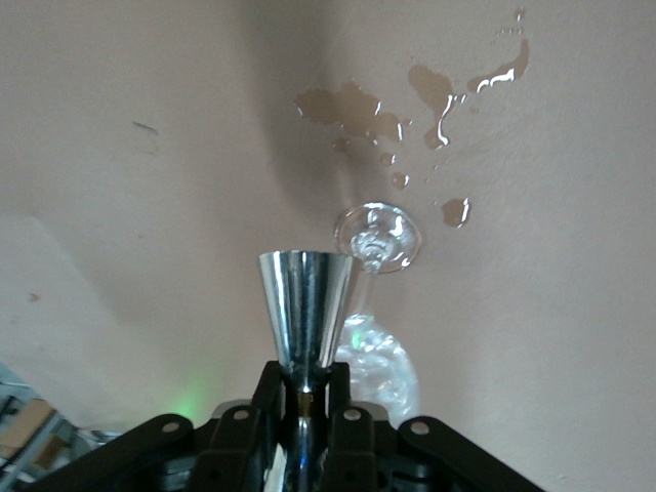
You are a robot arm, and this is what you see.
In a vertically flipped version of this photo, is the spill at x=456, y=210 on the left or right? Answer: right
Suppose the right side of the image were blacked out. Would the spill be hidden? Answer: yes
